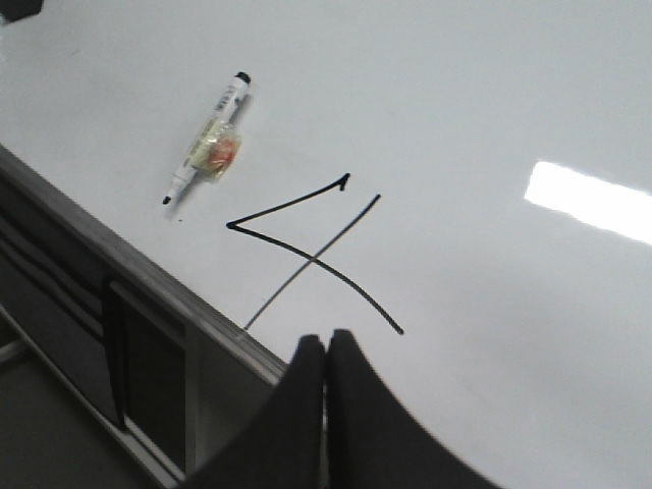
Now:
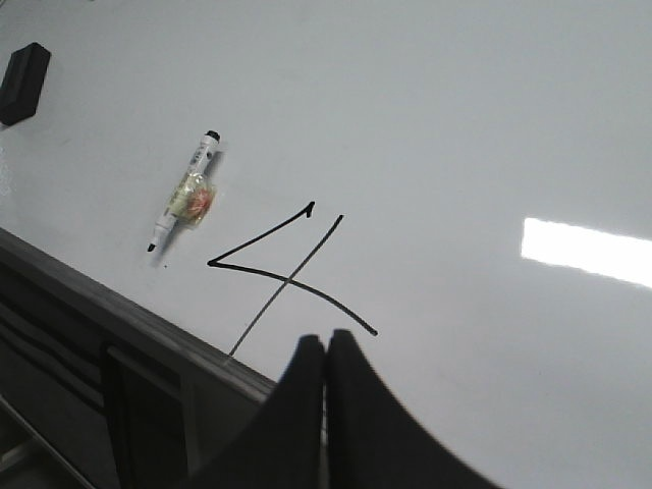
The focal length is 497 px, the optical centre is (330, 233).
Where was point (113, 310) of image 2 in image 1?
[122, 259]
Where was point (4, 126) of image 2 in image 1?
[7, 22]
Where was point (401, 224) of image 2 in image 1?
[444, 217]
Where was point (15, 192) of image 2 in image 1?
[18, 105]
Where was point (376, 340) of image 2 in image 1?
[402, 339]
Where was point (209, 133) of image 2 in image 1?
[239, 75]
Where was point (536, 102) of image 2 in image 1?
[618, 98]
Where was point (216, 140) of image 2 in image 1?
[246, 83]
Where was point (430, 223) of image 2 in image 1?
[477, 221]
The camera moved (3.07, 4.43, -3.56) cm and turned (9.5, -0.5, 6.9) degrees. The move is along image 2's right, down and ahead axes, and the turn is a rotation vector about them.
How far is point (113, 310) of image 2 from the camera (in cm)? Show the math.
In image 1: (122, 259)
Lens distortion: small
Corrected for the turn = (122, 259) rotated by (-9.5, 0.5, -6.9) degrees = (131, 368)
Disparity in y = 368 - 310 = 58 px
Pixels from centre = 368 - 233 = 135 px
Depth = (focal length * move down - pixels from centre * move ahead) / disparity = (497 * 4.43 - 135 * (-3.56)) / 58 = (2201.71 - (-480.6)) / 58 = 2682.31 / 58 = 46.2 cm
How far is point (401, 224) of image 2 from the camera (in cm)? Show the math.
In image 1: (444, 217)
Lens distortion: small
Corrected for the turn = (444, 217) rotated by (-9.5, 0.5, -6.9) degrees = (452, 286)
Disparity in y = 286 - 224 = 62 px
Pixels from centre = 286 - 233 = 53 px
Depth = (focal length * move down - pixels from centre * move ahead) / disparity = (497 * 4.43 - 53 * (-3.56)) / 62 = (2201.71 - (-188.68)) / 62 = 2390.39 / 62 = 38.6 cm
